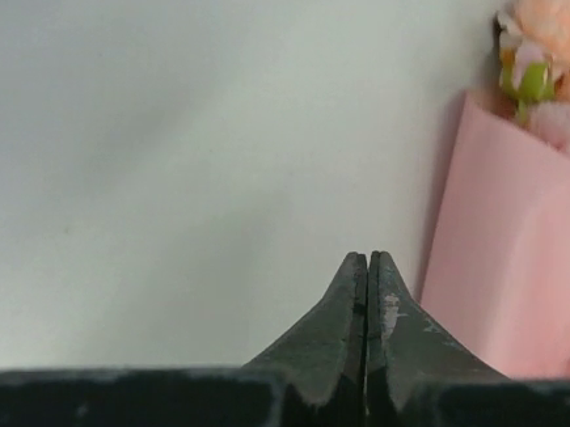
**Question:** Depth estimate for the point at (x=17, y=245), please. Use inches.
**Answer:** Estimated at 8.3 inches.

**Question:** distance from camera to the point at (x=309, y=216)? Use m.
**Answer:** Somewhere near 0.271 metres.

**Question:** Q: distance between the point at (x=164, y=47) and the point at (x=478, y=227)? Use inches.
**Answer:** Looks like 6.5 inches.

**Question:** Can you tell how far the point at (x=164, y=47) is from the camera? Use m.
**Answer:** It's roughly 0.229 metres from the lens.

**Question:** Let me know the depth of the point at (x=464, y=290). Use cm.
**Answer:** About 27.4 centimetres from the camera.

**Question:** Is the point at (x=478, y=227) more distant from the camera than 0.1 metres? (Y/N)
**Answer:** Y

